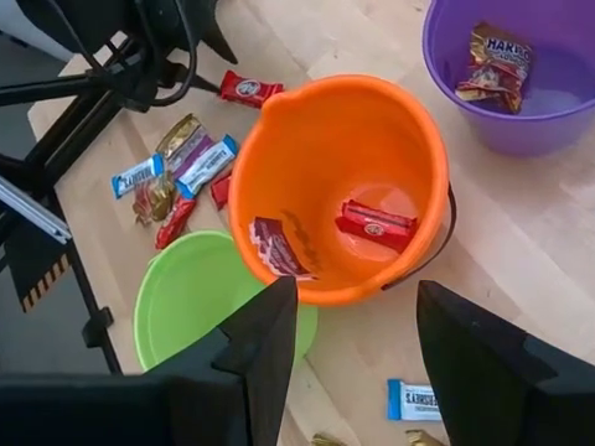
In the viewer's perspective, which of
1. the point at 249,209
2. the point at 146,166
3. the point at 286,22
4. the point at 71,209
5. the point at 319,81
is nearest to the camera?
the point at 319,81

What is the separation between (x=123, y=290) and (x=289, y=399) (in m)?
0.282

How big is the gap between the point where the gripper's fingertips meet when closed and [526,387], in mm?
54

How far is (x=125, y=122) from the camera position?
62.3 centimetres

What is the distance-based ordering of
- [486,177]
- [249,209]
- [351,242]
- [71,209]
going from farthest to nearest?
[71,209] → [351,242] → [486,177] → [249,209]

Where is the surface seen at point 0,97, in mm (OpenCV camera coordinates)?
(-380, -161, 536)

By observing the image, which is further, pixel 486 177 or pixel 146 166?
pixel 146 166

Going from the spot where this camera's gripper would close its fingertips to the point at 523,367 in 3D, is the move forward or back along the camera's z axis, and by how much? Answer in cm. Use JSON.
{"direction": "back", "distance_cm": 4.8}

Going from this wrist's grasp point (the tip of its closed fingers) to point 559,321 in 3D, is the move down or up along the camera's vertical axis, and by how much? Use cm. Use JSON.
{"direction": "down", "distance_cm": 6.0}

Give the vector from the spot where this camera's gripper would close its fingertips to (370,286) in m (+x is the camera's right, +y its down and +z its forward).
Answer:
(0.028, 0.020, 0.138)

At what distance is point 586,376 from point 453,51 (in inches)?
12.84

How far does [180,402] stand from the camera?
3.8cm

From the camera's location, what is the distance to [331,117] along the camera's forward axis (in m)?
0.327

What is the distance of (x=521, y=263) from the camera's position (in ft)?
1.085

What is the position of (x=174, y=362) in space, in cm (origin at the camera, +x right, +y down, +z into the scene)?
(-1.9, 2.2, 6.3)

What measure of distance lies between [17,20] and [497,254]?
2323 millimetres

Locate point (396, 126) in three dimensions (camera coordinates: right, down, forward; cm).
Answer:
(7.8, -7.5, 31.2)

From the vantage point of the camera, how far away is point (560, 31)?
328 millimetres

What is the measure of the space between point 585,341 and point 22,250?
8.307 feet

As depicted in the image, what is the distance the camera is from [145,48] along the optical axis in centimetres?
40.6

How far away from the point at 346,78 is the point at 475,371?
25.6 centimetres

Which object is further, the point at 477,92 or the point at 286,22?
the point at 286,22

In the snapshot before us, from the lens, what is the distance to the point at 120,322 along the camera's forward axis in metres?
0.541

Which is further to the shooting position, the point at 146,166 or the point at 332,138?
the point at 146,166

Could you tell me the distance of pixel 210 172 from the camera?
1.656ft

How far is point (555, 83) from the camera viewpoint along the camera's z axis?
0.341 m

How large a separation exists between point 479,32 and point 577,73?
94 mm
